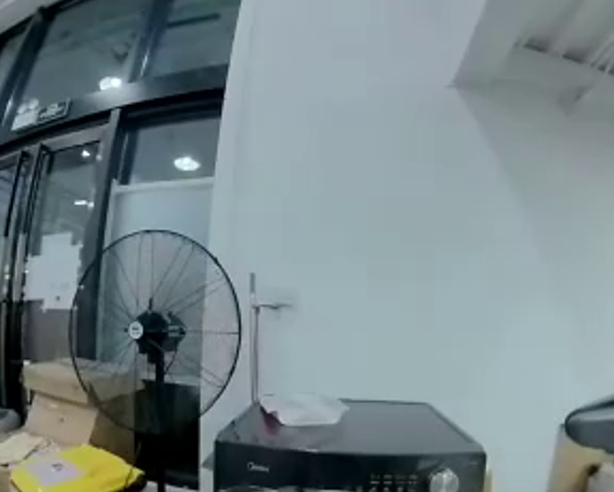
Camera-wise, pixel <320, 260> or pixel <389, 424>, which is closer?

pixel <389, 424>

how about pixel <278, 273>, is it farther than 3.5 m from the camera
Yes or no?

no

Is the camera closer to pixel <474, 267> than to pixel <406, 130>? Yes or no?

yes

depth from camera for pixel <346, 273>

1.42 m

